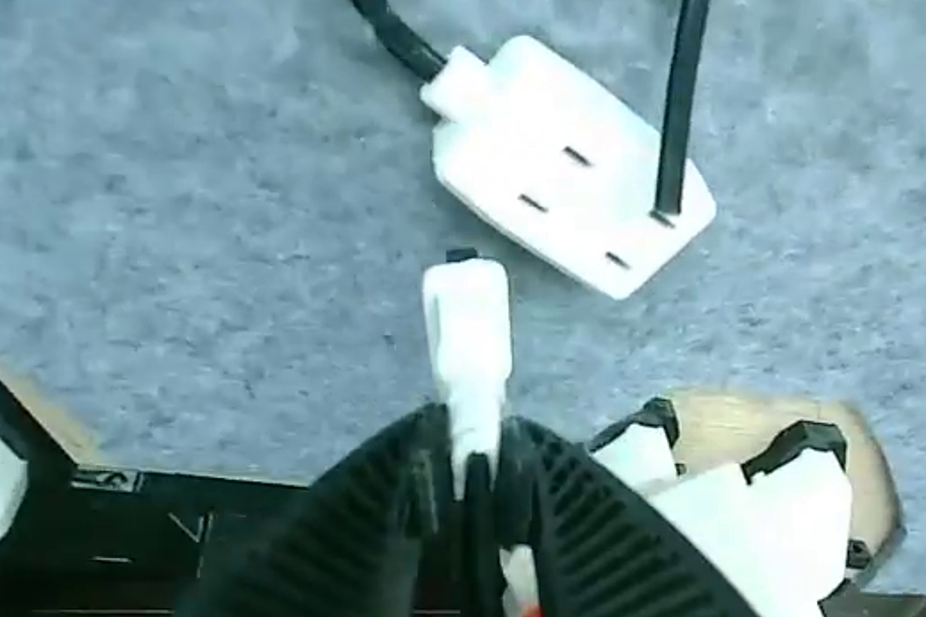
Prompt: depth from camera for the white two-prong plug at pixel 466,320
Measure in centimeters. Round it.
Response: 14 cm

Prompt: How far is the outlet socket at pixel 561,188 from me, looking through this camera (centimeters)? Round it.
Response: 15 cm

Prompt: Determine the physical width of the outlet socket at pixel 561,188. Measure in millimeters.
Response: 32 mm

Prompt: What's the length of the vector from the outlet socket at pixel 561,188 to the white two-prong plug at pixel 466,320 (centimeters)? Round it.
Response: 3 cm

